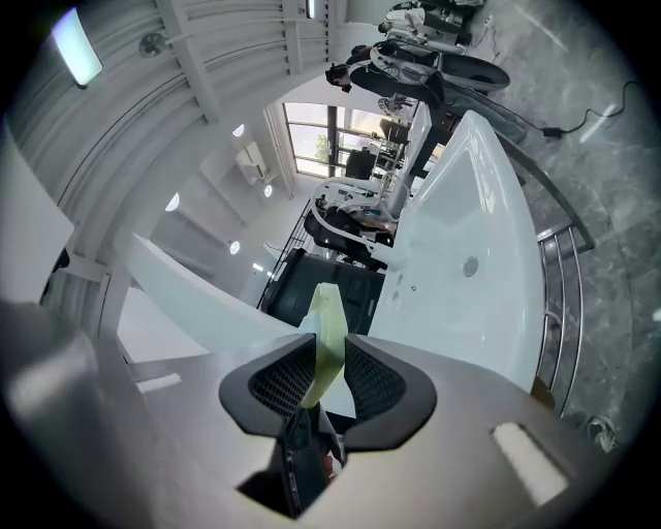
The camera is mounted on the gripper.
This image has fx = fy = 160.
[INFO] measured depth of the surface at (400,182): 1.10 m
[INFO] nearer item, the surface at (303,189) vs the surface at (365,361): the surface at (365,361)
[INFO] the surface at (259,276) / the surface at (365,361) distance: 5.73 m
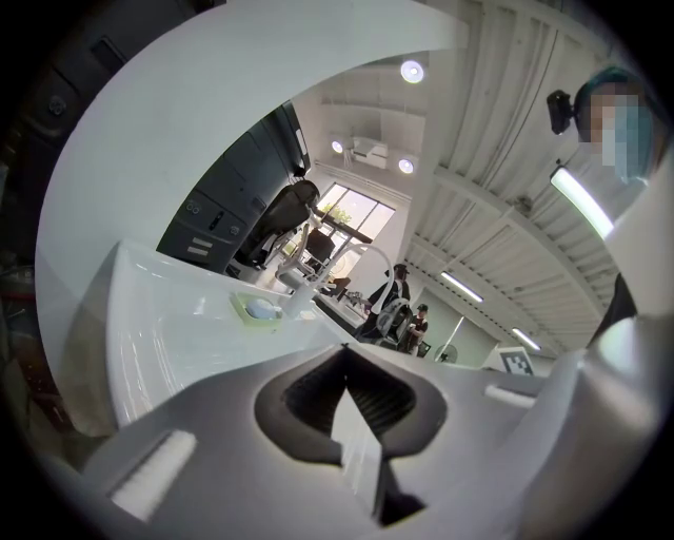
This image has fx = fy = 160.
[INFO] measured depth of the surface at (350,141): 4.93 m
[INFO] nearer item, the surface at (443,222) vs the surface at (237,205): the surface at (237,205)
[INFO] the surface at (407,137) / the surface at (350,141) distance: 2.30 m
